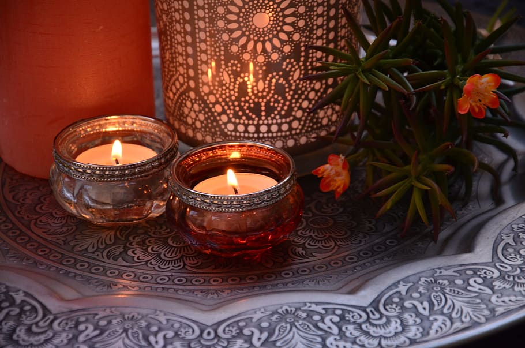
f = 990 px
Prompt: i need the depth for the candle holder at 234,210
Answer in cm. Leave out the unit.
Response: 43.7

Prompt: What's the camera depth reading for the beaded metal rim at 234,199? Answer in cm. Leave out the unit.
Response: 43.5

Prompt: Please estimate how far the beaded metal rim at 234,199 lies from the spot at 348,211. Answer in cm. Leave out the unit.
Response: 9.0

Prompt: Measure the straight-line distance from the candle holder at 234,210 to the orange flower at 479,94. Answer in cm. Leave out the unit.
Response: 12.2

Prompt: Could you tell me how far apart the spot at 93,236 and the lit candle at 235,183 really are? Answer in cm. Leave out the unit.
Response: 7.6

